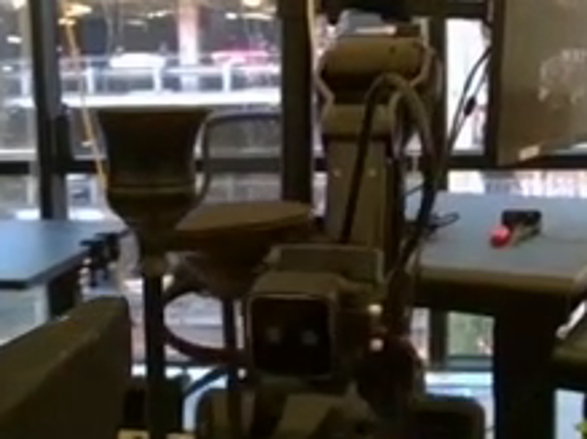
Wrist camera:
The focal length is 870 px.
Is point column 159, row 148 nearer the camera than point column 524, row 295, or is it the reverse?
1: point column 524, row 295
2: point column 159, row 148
2: point column 159, row 148
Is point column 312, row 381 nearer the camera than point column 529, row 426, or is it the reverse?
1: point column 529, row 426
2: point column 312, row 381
2: point column 312, row 381
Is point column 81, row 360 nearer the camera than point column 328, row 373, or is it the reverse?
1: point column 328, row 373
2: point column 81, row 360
2: point column 81, row 360
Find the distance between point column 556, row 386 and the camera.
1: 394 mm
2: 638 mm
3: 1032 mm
3: 1032 mm
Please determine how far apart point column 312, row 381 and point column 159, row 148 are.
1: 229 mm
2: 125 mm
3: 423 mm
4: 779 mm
1: 229 mm
